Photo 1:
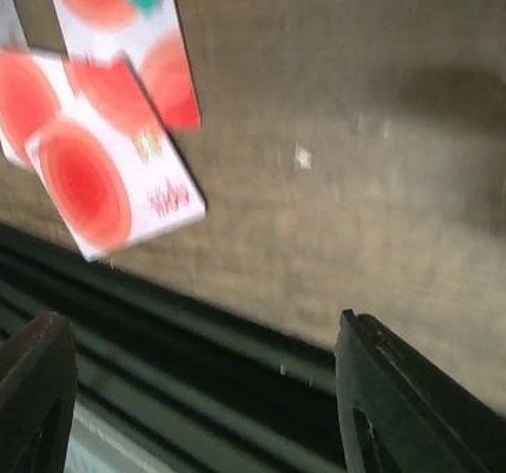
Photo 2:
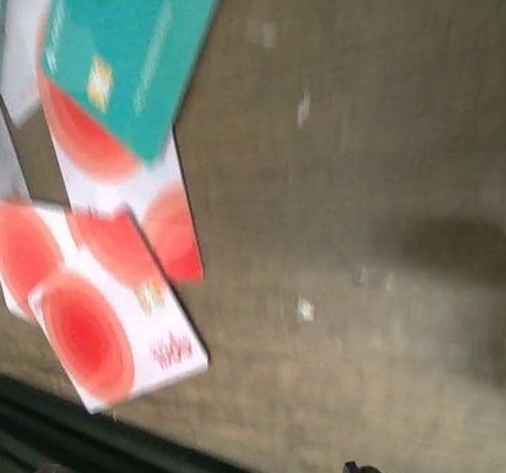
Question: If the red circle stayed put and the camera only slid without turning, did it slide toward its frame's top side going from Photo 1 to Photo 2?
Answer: yes

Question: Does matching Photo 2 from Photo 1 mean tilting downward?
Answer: no

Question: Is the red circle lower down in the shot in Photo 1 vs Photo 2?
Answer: no

